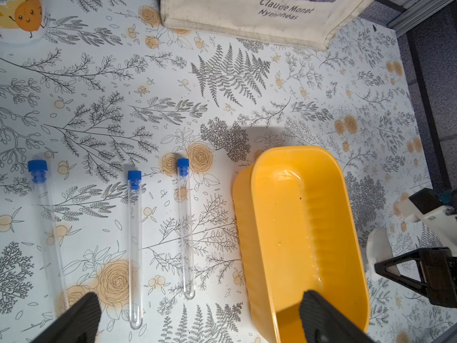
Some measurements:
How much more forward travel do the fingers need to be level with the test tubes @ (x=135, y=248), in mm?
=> 116 mm
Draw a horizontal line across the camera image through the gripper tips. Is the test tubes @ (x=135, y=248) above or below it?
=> Above
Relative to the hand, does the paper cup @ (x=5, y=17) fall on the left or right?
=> Left
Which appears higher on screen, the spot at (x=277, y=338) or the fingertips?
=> The fingertips
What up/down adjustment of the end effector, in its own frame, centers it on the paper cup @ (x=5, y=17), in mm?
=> Up: 129 mm
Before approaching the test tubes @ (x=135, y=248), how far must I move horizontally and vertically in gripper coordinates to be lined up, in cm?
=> Left: 7.1 cm / down: 8.1 cm
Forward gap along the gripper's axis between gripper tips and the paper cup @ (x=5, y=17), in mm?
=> 177 mm
